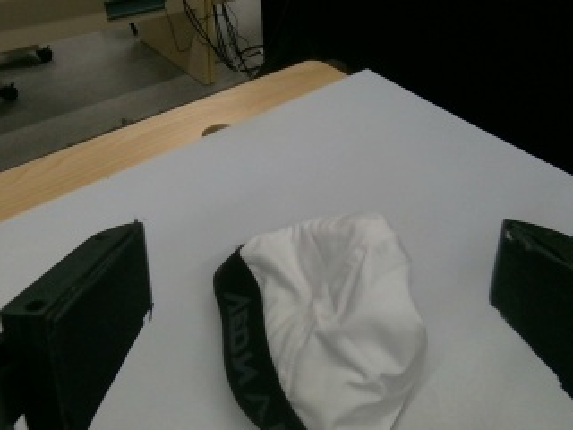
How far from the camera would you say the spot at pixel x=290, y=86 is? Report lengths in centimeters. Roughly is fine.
56 cm
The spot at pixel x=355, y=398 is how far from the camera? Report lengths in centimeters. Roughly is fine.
20 cm
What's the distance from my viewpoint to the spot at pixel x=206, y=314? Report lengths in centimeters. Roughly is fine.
28 cm
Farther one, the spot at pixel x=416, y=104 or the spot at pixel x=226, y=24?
the spot at pixel x=226, y=24
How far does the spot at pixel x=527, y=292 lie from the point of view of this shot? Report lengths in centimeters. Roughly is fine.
8 cm
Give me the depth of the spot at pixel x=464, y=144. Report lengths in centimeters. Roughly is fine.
46 cm
